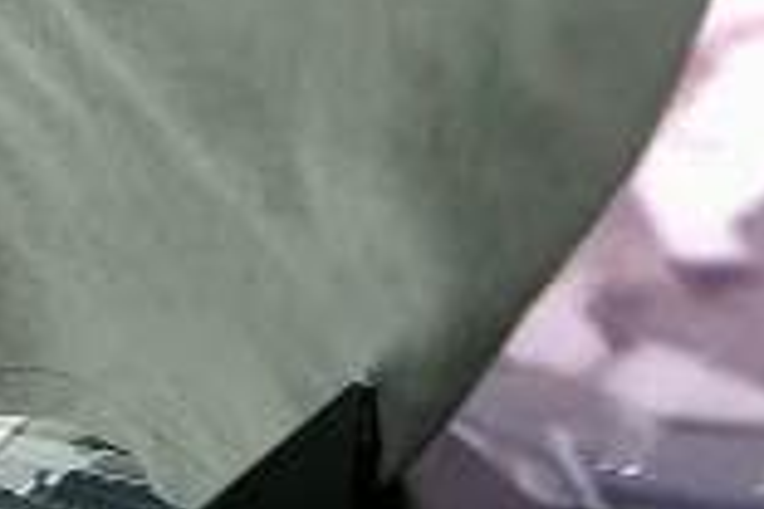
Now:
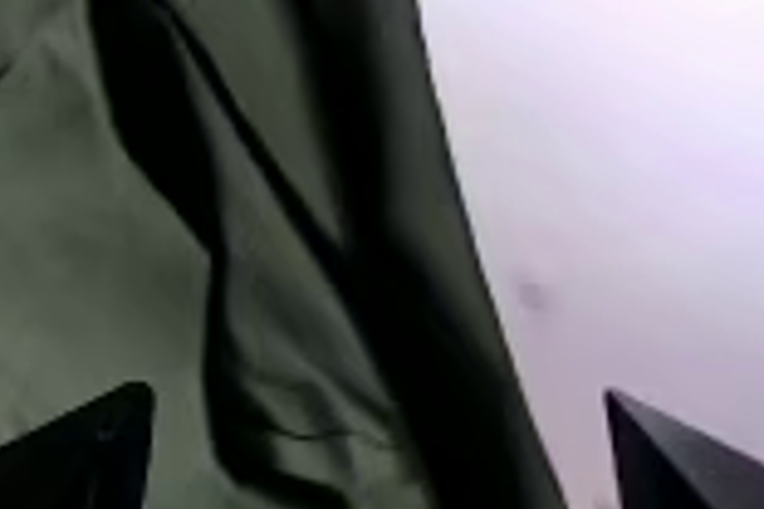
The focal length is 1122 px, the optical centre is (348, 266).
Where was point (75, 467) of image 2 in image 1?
on the gripper
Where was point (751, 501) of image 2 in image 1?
on the gripper
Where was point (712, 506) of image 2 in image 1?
on the gripper
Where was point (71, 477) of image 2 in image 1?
on the gripper
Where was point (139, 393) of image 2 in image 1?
on the gripper
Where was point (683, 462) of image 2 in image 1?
on the gripper
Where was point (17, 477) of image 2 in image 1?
on the gripper
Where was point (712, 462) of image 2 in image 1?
on the gripper
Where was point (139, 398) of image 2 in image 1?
on the gripper
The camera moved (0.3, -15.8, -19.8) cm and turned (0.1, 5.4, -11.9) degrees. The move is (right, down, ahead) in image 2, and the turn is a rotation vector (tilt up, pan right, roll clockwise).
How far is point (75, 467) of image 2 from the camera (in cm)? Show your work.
In image 1: it moves with the camera, so can't triangulate
Depth by eye ≈ 13.4 cm
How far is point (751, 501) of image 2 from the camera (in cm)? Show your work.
In image 1: it moves with the camera, so can't triangulate
Depth by eye ≈ 12.4 cm
